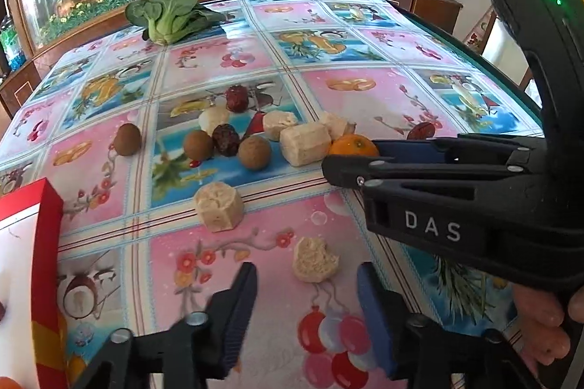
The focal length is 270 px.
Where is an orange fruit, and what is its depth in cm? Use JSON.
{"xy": [352, 144], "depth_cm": 15.3}
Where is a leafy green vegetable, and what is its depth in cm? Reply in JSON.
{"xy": [173, 13], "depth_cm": 27.1}
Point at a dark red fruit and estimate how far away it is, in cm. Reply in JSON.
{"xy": [226, 138], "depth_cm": 16.8}
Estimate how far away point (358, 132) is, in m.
0.199
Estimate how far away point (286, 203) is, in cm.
15.8
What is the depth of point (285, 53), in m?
0.274
